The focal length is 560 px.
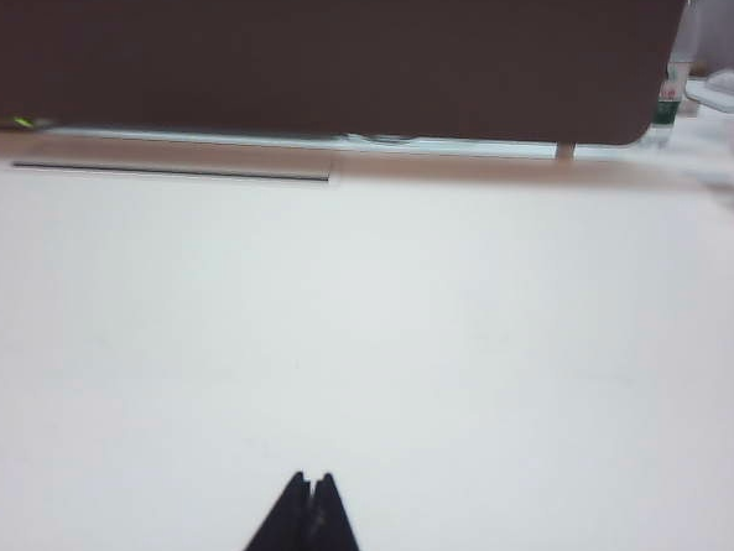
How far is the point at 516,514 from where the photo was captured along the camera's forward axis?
0.266m

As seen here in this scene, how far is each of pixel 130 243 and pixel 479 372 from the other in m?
0.327

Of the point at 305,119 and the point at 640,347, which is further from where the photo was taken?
the point at 305,119

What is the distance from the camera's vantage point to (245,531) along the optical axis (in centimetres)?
25.2

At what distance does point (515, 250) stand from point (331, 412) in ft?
0.892

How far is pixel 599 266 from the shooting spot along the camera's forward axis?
0.494 m

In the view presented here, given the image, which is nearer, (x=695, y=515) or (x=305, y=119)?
(x=695, y=515)

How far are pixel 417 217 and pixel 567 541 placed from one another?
37.1 centimetres

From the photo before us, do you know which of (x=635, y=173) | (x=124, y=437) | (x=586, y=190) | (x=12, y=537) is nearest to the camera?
(x=12, y=537)

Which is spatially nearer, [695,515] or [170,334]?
[695,515]

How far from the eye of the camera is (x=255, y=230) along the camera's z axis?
53.1 centimetres

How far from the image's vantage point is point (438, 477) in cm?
28.4

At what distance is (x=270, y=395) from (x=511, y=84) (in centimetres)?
54.4

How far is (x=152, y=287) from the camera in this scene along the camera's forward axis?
1.426ft

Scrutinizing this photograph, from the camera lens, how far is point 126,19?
27.10 inches

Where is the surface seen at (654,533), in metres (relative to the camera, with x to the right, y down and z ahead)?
(0.132, 0.119, 0.260)

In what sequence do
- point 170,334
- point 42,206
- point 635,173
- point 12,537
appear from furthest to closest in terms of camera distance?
point 635,173 → point 42,206 → point 170,334 → point 12,537

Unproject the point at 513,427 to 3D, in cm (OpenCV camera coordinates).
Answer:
(8.2, 8.6, 31.6)

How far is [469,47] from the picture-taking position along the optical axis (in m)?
0.687

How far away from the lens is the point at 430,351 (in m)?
0.377

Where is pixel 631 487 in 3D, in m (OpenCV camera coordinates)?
(0.133, 0.106, 0.283)

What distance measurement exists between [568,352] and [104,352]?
1.002 feet

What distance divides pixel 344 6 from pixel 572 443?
56.5 cm
